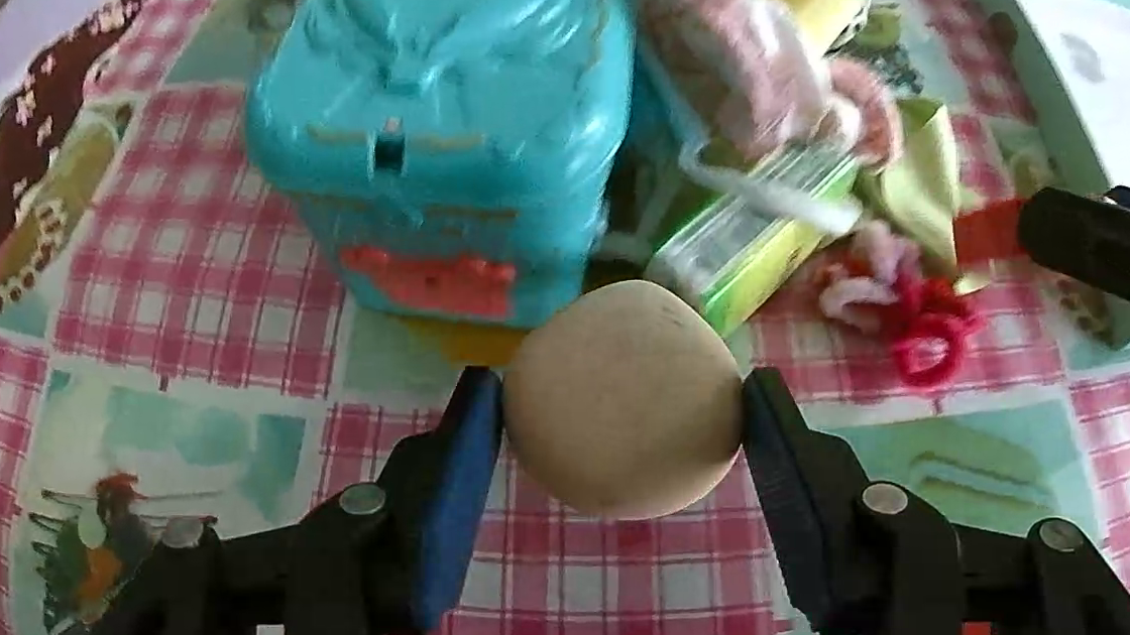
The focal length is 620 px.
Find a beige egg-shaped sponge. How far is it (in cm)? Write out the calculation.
Location: (624, 397)
Endpoints: (529, 477), (721, 339)
Apparent size = √((721 - 529)² + (477 - 339)²) = 236 px
Actual size ≈ 4.7 cm
Depth = focal length · actual size / apparent size = 620 · 4.7 / 236 = 12.3 cm
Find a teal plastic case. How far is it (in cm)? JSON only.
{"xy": [438, 106], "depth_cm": 11.0}
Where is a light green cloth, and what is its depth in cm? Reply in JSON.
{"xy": [910, 176], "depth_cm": 19.6}
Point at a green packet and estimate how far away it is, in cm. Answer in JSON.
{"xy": [755, 237], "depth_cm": 14.5}
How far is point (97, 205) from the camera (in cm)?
18.4
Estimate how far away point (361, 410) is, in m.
0.160
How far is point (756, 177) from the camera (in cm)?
15.4
